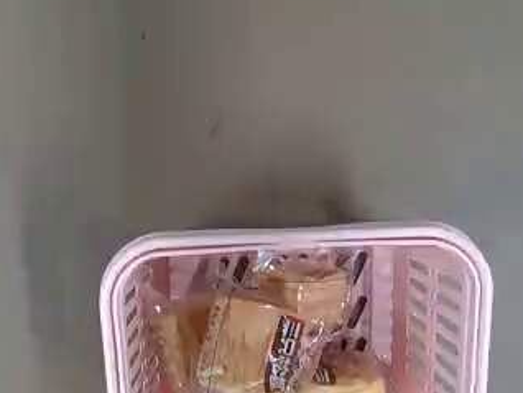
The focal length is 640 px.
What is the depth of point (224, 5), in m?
0.545
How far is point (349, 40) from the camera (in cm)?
54.7
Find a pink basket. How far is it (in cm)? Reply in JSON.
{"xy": [423, 282], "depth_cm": 52.6}
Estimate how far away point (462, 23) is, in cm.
54.0
